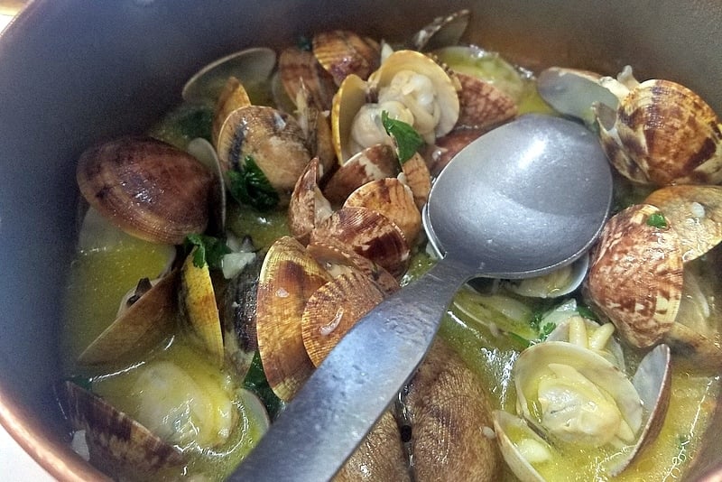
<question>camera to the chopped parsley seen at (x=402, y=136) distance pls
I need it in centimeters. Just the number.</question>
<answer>26.3</answer>
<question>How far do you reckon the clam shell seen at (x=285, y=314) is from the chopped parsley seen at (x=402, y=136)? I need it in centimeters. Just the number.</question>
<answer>6.6</answer>
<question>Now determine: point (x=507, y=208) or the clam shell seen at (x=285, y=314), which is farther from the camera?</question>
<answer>point (x=507, y=208)</answer>
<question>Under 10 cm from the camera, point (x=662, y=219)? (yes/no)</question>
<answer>no</answer>
